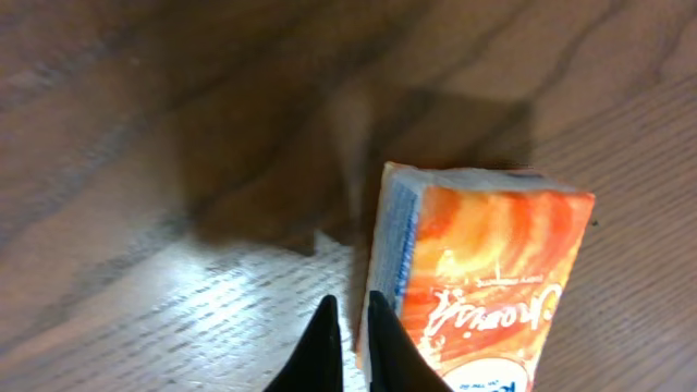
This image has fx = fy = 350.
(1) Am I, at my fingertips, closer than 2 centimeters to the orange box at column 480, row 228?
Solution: no
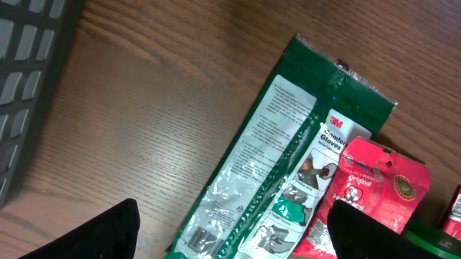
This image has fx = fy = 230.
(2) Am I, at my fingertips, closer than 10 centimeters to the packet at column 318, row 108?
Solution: no
